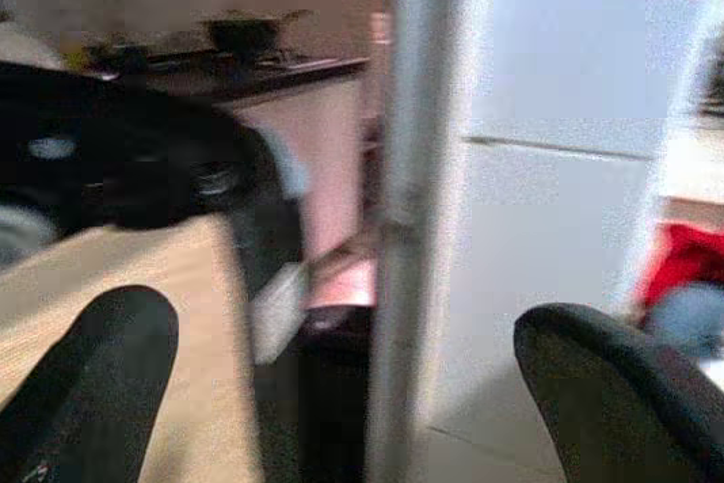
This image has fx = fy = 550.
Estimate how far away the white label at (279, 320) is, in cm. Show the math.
Actual size ≈ 6.0 cm
Edges: (279, 270), (279, 353)
Size in pixels = 353 − 270 = 83 px
Distance = focal length × actual size ÷ size in pixels = 550 × 6.0 ÷ 83 = 39.8 cm
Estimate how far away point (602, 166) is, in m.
0.360
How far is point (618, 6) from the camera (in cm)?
32.2
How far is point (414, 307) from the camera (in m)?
0.470
